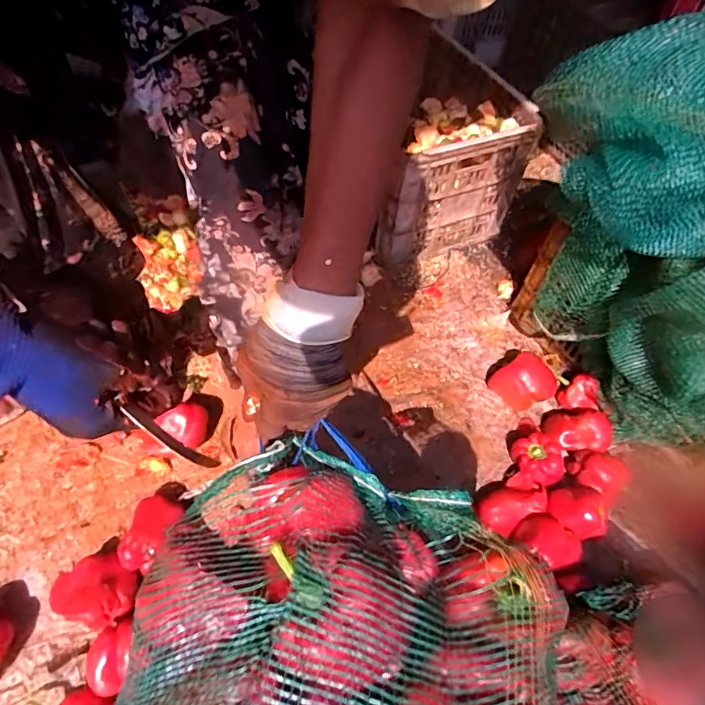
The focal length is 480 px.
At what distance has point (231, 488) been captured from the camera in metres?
0.414

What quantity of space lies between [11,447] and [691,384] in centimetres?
103.0

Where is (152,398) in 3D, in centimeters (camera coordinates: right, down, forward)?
(-16.0, 3.7, 38.1)

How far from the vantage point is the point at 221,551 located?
0.369 meters

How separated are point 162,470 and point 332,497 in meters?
0.493

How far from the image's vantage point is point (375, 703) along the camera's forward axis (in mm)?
290

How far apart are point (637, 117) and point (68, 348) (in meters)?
0.657

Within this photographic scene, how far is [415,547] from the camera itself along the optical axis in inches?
15.44

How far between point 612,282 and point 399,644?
62.8cm

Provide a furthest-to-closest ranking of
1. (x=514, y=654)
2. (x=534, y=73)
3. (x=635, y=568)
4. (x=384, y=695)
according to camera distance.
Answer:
1. (x=534, y=73)
2. (x=635, y=568)
3. (x=514, y=654)
4. (x=384, y=695)

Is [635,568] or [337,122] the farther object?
[635,568]

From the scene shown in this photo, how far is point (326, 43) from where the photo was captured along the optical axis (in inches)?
11.82

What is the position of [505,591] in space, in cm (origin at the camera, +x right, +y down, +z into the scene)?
(11.7, 18.2, 36.2)

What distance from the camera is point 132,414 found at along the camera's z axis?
1.139 ft

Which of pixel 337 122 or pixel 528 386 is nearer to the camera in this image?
pixel 337 122

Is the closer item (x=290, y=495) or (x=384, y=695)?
(x=384, y=695)

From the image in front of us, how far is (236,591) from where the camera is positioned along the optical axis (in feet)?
1.147

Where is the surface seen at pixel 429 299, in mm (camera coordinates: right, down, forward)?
(171, -117, 1070)

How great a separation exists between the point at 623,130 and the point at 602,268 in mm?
220

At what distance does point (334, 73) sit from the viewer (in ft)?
0.993

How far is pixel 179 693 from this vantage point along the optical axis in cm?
32.4

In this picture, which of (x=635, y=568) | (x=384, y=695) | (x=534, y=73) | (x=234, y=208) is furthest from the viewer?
(x=534, y=73)

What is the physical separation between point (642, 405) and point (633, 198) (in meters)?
0.343
